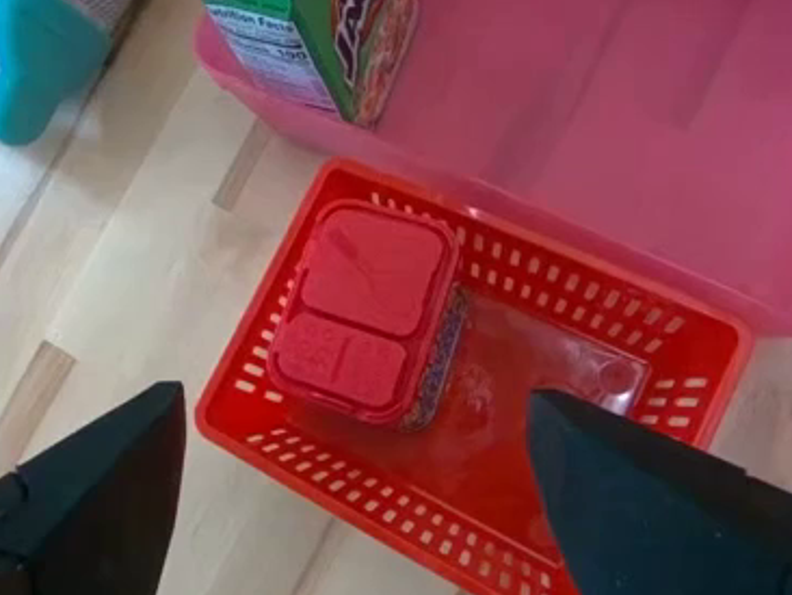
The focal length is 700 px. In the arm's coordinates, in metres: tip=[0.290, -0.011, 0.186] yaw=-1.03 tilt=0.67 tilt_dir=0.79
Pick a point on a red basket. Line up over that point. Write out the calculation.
Red basket: at (433, 487)
Going straight down, the gripper lands at: (410, 470)
Offset right in the picture ≈ 0.009 m
Offset up in the picture ≈ -0.007 m
Picture right, in the arm's axes = (cos(yaw), sin(yaw)) = (cos(-1.03), sin(-1.03)) = (0.515, -0.857)
Picture up, in the arm's axes = (-sin(yaw), cos(yaw)) = (0.857, 0.515)
Move = offset right × picture right + offset up × picture up = 0.009 × (0.515, -0.857) + (-0.007) × (0.857, 0.515) = (-0.001, -0.011) m
New position = tip + move = (0.290, -0.011) + (-0.001, -0.011) = (0.289, -0.022) m
Distance to move = √((-0.001)² + (-0.011)²) = 0.011 m
Lined up to begin with (within 0.02 m)? 0.011 < 0.02, so yes
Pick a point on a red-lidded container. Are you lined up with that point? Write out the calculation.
Red-lidded container: at (377, 267)
Going straight down, the gripper lands at: (410, 470)
Offset right in the picture ≈ -0.003 m
Offset up in the picture ≈ 0.057 m
Picture right, in the arm's axes = (cos(yaw), sin(yaw)) = (cos(-1.03), sin(-1.03)) = (0.515, -0.857)
Picture up, in the arm's axes = (-sin(yaw), cos(yaw)) = (0.857, 0.515)
Move = offset right × picture right + offset up × picture up = -0.003 × (0.515, -0.857) + 0.057 × (0.857, 0.515) = (0.047, 0.032) m
New position = tip + move = (0.290, -0.011) + (0.047, 0.032) = (0.337, 0.021) m
Distance to move = √(0.047² + 0.032²) = 0.057 m
Lined up (within 0.02 m)? 0.057 ≥ 0.02, so no
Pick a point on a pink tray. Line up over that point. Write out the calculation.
Pink tray: at (689, 87)
Going straight down, the gripper lands at: (410, 470)
Offset right in the picture ≈ 0.123 m
Offset up in the picture ≈ 0.150 m
Picture right, in the arm's axes = (cos(yaw), sin(yaw)) = (cos(-1.03), sin(-1.03)) = (0.515, -0.857)
Picture up, in the arm's axes = (-sin(yaw), cos(yaw)) = (0.857, 0.515)
Move = offset right × picture right + offset up × picture up = 0.123 × (0.515, -0.857) + 0.150 × (0.857, 0.515) = (0.192, -0.028) m
New position = tip + move = (0.290, -0.011) + (0.192, -0.028) = (0.482, -0.039) m
Distance to move = √(0.192² + (-0.028)²) = 0.194 m
Lined up to begin with (within 0.02 m)? 0.194 ≥ 0.02, so no
